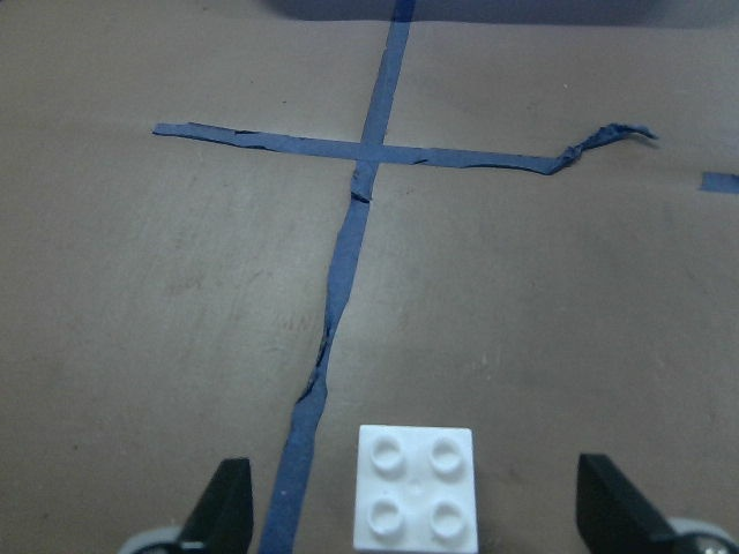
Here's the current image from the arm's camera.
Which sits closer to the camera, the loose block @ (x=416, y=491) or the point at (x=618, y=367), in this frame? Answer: the loose block @ (x=416, y=491)
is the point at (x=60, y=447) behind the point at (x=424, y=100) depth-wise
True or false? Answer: false
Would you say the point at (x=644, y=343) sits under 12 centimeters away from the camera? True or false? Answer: false
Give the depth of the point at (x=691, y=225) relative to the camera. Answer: 20.3 centimeters
